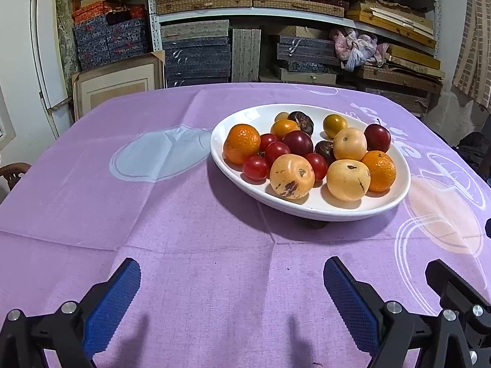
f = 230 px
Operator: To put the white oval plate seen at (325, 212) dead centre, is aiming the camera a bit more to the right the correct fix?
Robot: yes
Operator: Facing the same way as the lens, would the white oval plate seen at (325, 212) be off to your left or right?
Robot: right
